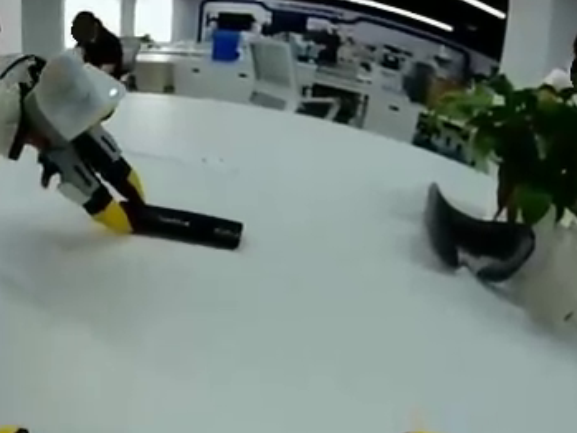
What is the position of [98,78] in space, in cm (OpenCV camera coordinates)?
(-15.9, -13.0, 25.9)

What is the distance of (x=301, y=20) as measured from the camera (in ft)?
15.845

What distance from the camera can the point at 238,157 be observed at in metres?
0.629

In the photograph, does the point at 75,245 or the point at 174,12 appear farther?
the point at 174,12

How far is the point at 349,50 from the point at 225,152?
4916mm

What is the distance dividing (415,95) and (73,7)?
4083 mm

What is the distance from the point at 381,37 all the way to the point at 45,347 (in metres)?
5.621

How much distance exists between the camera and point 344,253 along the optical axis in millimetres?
408

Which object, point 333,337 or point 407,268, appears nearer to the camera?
point 333,337

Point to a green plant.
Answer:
[546,149]

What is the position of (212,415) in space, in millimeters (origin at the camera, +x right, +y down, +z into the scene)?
(-46, 130, 198)

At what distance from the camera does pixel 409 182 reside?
706 millimetres

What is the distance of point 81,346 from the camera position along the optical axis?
218 millimetres

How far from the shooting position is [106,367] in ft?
0.683

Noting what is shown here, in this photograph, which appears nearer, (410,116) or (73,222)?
(73,222)

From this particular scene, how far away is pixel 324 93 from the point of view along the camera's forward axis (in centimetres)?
262.2

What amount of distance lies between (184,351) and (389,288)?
229mm

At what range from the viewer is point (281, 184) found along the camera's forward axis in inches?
21.87
